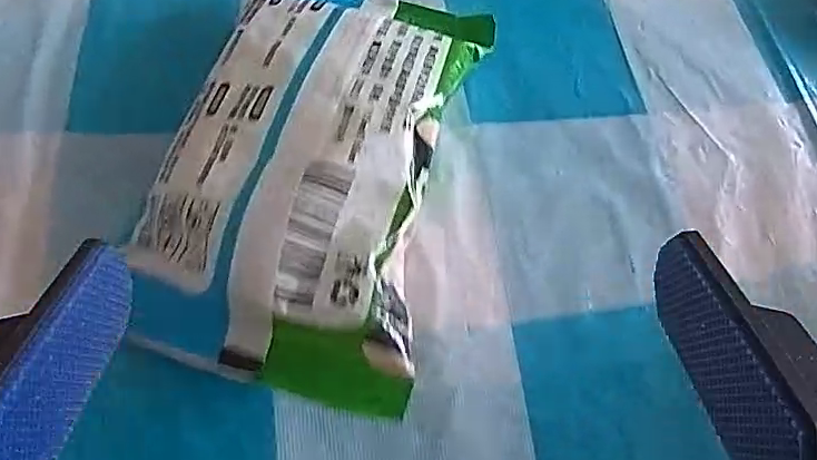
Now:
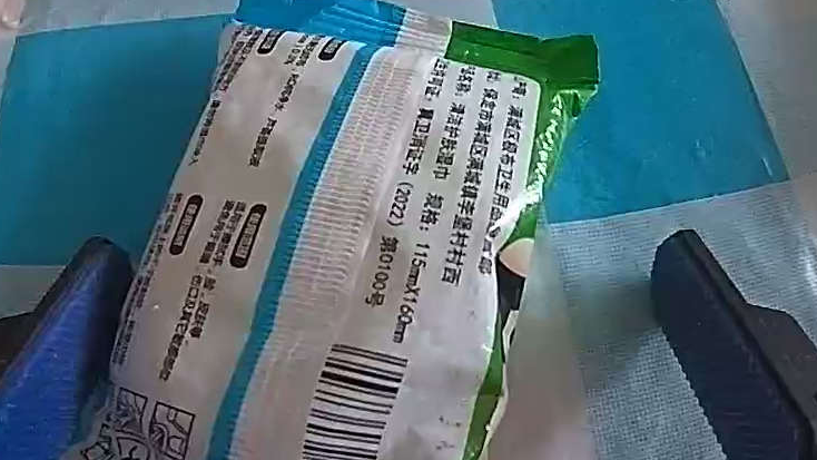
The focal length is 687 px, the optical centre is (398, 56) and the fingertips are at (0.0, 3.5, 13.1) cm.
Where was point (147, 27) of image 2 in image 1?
out of view
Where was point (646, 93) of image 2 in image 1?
[542, 50]
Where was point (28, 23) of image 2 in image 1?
out of view
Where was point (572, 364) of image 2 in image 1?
[485, 212]
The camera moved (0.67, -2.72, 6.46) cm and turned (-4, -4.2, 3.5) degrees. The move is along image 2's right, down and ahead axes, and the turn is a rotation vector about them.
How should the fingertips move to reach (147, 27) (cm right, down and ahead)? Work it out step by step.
Match in image 1: out of view, so can't triangulate
Depth ≈ 14.7 cm
Right of the camera ≈ -5.6 cm
Down from the camera ≈ -0.7 cm
Offset = (right, down, depth) - fingertips = (-5.6, -0.7, 14.7) - (0.0, 3.5, 13.1) = (-5.6, -4.2, 1.6) cm
Would the fingertips close on that exact spot? no
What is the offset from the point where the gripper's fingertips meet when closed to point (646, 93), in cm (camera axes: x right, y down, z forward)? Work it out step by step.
Match in image 1: (542, 50)
Lens distortion: small
Corrected for the turn = (542, 50) rotated by (4, 4.2, -3.5) degrees = (594, -9)
Parallax in y = -9 - 93 = -102 px
Pixels from centre = -9 - 56 = -65 px
Depth = (focal length · move down - pixels from centre · move ahead) / parallax = (687 · (-2.72) - (-65) · 6.46) / (-102) = (-1868.64 - (-419.9)) / (-102) = -1448.74 / (-102) = 14.2 cm
Right of the camera ≈ 5.4 cm
Down from the camera ≈ 0.8 cm
Offset = (right, down, depth) - fingertips = (5.4, 0.8, 14.2) - (0.0, 3.5, 13.1) = (5.4, -2.7, 1.1) cm
Would the fingertips close on that exact spot? no
